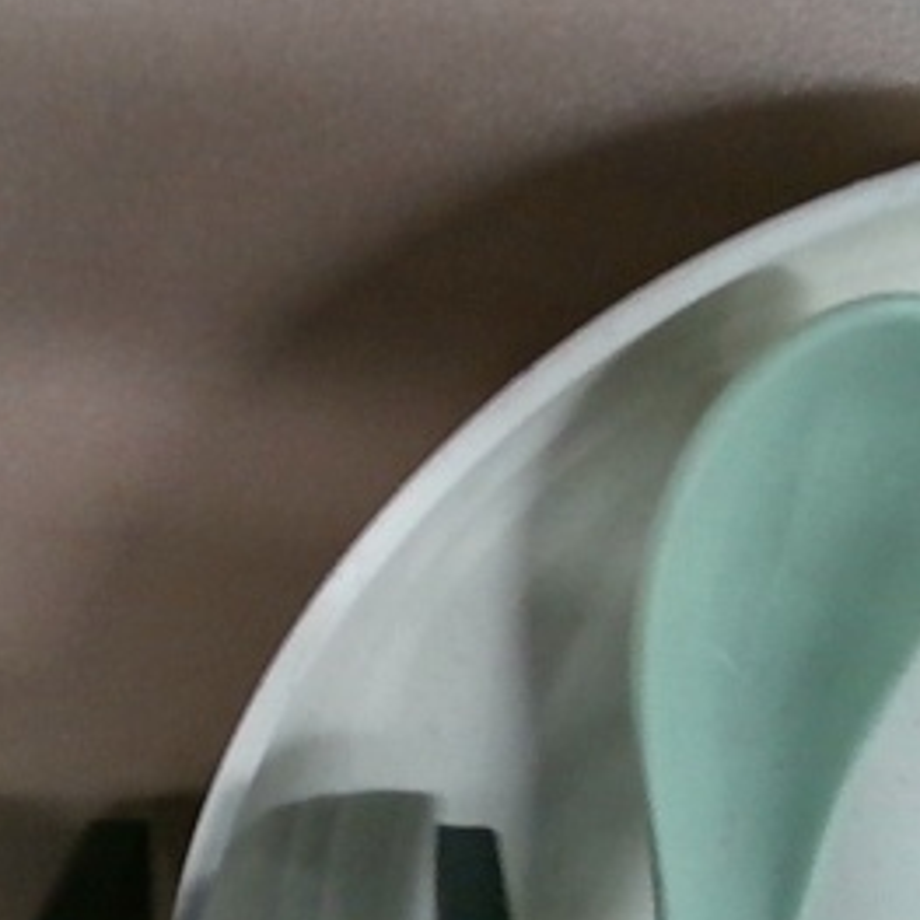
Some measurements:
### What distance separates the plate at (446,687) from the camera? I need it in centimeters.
15.1 centimeters

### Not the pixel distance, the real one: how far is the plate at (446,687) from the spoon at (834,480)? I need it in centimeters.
4.7 centimeters

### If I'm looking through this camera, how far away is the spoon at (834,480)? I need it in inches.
5.5 inches

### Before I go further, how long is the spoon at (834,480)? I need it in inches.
2.7 inches

